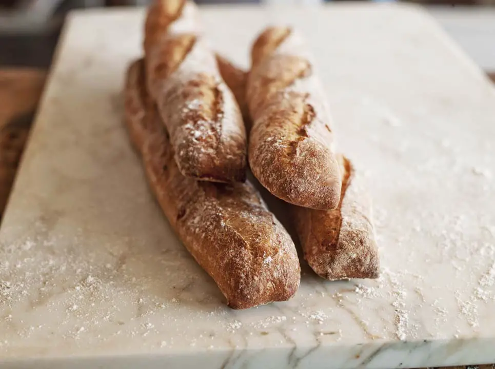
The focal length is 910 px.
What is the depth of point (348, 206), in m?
0.84
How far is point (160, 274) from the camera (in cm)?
83.9
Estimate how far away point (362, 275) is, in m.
0.82
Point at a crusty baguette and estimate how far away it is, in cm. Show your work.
Position in the image: (213, 214)
Opposite edges: (125, 91), (283, 300)
Span in the image = sqrt((283 - 125)**2 + (300 - 91)**2) = 262 px
True span ~ 24.0 cm
Depth = focal length * true span / span in the image = 910 * 24.0 / 262 = 83.4 cm
